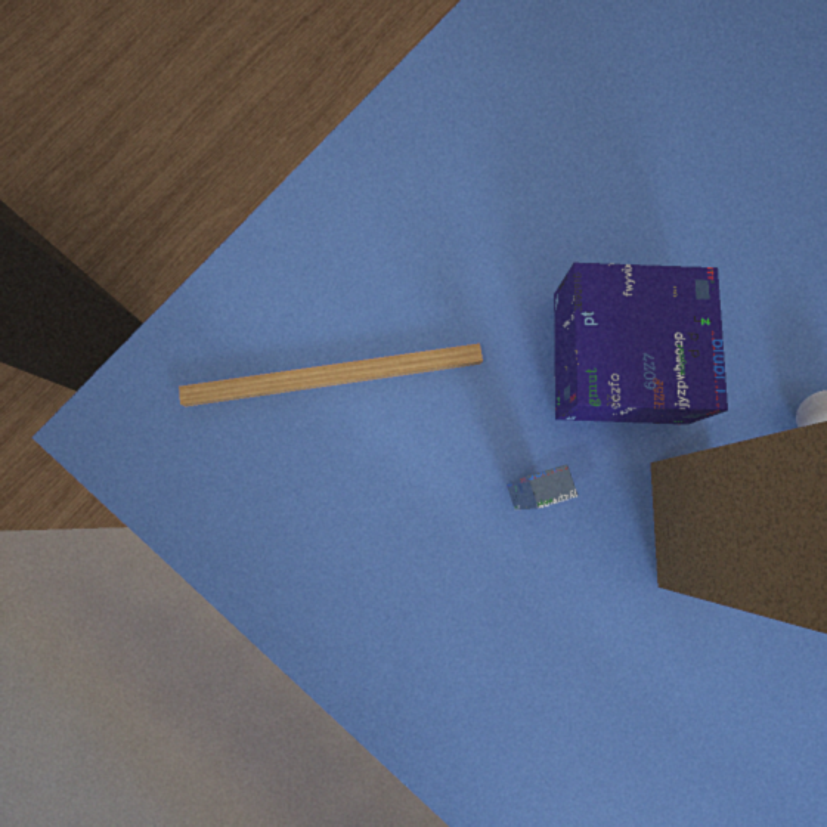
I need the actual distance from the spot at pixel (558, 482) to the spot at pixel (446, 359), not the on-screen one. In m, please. 0.140 m
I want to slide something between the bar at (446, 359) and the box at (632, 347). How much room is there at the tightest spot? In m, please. 0.059 m
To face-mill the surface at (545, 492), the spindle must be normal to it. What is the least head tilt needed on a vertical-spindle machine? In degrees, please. 0°
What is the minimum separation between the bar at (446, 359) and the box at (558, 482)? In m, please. 0.097 m
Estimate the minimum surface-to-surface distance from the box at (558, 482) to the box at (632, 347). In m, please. 0.046 m
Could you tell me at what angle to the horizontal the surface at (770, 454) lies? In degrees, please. 90°
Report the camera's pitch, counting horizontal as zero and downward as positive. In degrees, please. 79°
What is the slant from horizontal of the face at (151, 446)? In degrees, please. 0°
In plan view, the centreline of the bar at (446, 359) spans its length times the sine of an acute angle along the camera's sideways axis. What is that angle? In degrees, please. 81°
